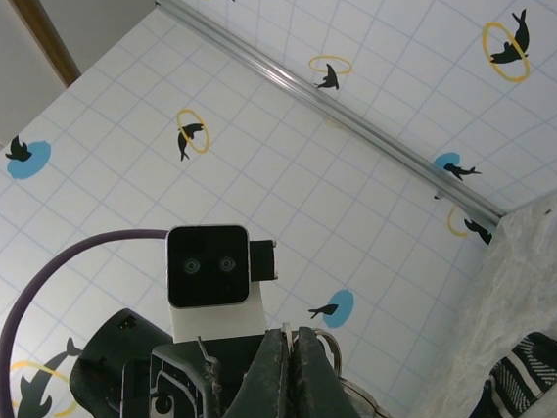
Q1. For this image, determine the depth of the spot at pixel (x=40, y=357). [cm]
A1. 68.1 centimeters

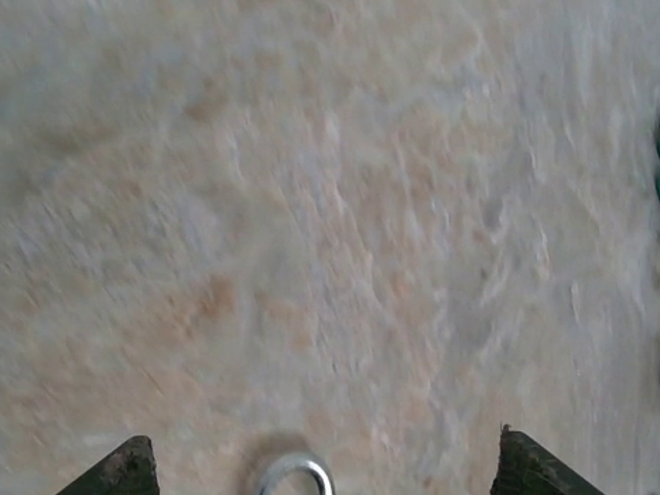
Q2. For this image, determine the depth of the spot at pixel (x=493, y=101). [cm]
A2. 27.3 centimeters

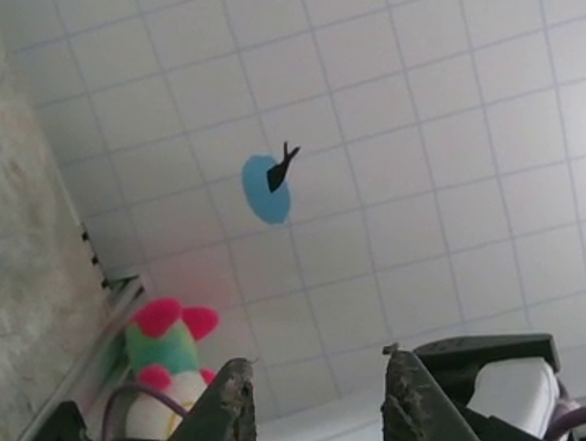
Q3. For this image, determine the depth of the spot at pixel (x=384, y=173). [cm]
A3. 71.3 centimeters

